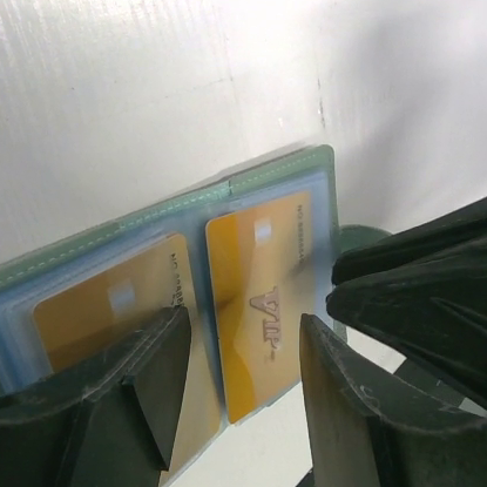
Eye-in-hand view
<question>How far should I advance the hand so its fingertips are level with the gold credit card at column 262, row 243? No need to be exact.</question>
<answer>It's 0.04 meters.</answer>
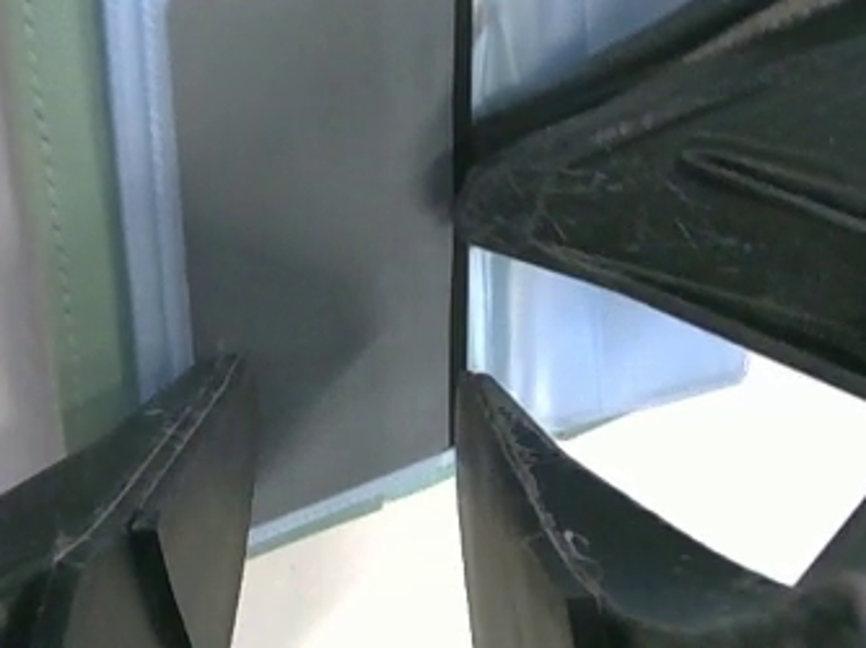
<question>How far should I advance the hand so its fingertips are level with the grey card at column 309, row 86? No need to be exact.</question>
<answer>It's 0.04 meters.</answer>
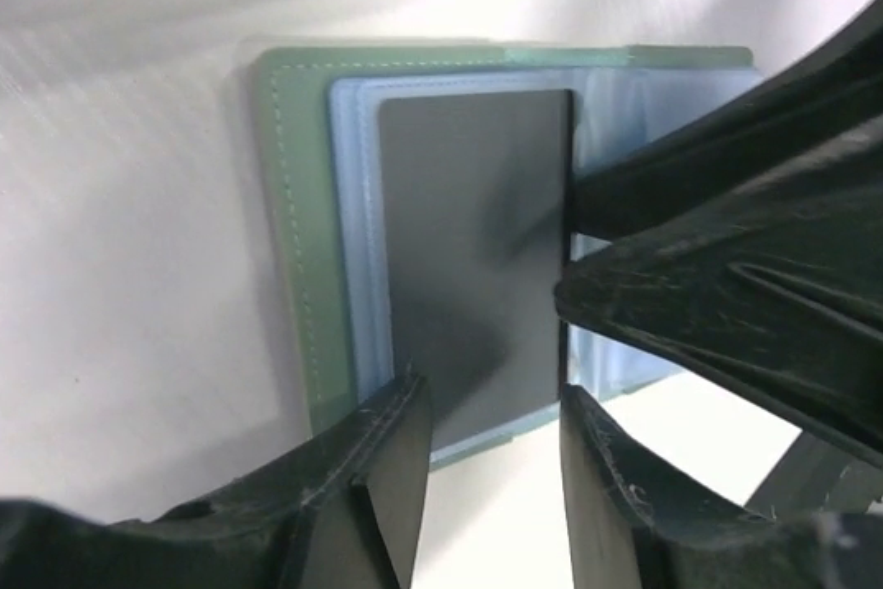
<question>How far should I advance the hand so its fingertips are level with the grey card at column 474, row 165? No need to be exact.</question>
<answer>It's 0.04 meters.</answer>
